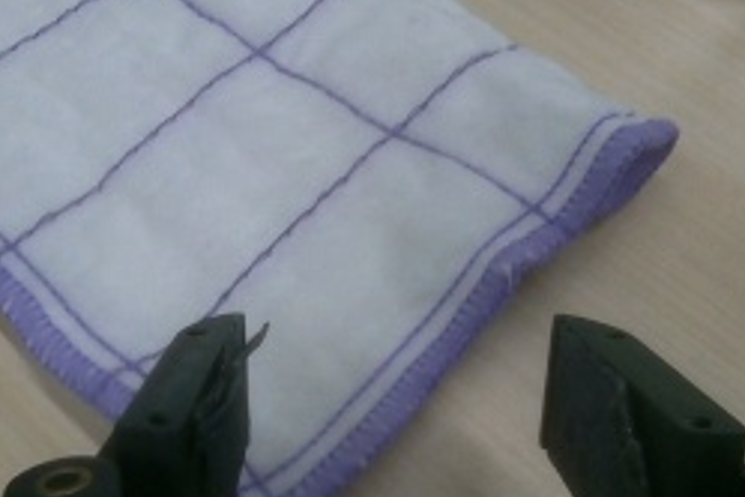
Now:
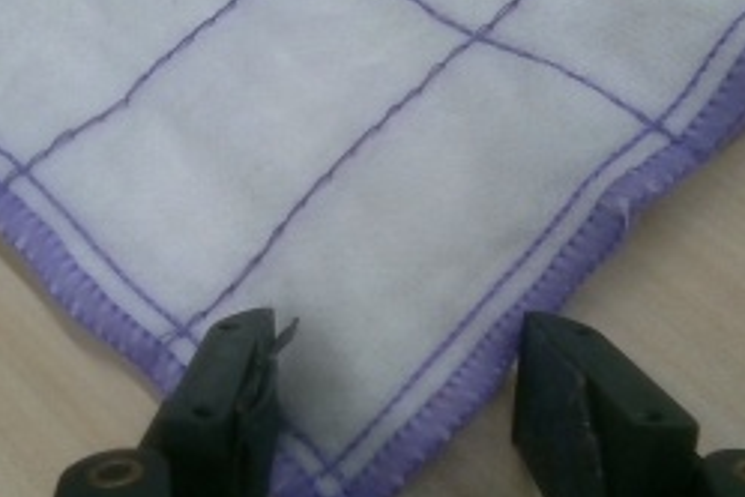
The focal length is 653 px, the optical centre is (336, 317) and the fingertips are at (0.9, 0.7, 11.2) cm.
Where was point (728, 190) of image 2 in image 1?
[603, 257]
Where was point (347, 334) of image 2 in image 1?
[283, 377]
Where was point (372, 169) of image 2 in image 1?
[304, 245]
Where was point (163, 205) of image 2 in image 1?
[127, 274]
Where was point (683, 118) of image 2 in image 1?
[556, 203]
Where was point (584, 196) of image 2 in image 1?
[477, 262]
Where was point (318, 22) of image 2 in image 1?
[262, 120]
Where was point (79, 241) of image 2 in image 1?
[55, 303]
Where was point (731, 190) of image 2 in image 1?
[605, 257]
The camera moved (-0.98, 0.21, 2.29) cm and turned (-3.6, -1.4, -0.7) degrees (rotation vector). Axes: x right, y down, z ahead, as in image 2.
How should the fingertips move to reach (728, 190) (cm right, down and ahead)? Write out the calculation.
In image 1: (603, 257)
Lens distortion: small
Corrected for the turn = (603, 257) rotated by (3.6, 1.4, 0.7) degrees = (625, 218)
Shift in x = 625 - 728 = -103 px
Pixels from centre = 625 - 336 = 289 px
Depth = (focal length · move right - pixels from centre · move ahead) / shift = (653 · (-0.98) - 289 · 2.29) / (-103) = (-639.94 - 661.81) / (-103) = -1301.75 / (-103) = 12.6 cm
Right of the camera = (x - centre x) · depth / focal length = (728 - 336) · 12.6 / 653 = 7.6 cm
Down from the camera = (y - centre y) · depth / focal length = (190 - 317) · 12.6 / 653 = -2.5 cm
From the fingertips = (right, down, depth) - fingertips = (7.6, -2.5, 12.6) - (0.9, 0.7, 11.2) = (6.7, -3.2, 1.4) cm
Between the fingers? no
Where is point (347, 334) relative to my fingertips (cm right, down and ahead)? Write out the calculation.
In image 1: (283, 377)
Lens distortion: small
Corrected for the turn = (283, 377) rotated by (3.6, 1.4, 0.7) degrees = (299, 335)
Shift in x = 299 - 347 = -48 px
Pixels from centre = 299 - 336 = -37 px
Depth = (focal length · move right - pixels from centre · move ahead) / shift = (653 · (-0.98) - (-37) · 2.29) / (-48) = (-639.94 - (-84.73)) / (-48) = -555.21 / (-48) = 11.6 cm
Right of the camera = (x - centre x) · depth / focal length = (347 - 336) · 11.6 / 653 = 0.2 cm
Down from the camera = (y - centre y) · depth / focal length = (334 - 317) · 11.6 / 653 = 0.3 cm
From the fingertips = (right, down, depth) - fingertips = (0.2, 0.3, 11.6) - (0.9, 0.7, 11.2) = (-0.7, -0.4, 0.4) cm
Between the fingers? yes
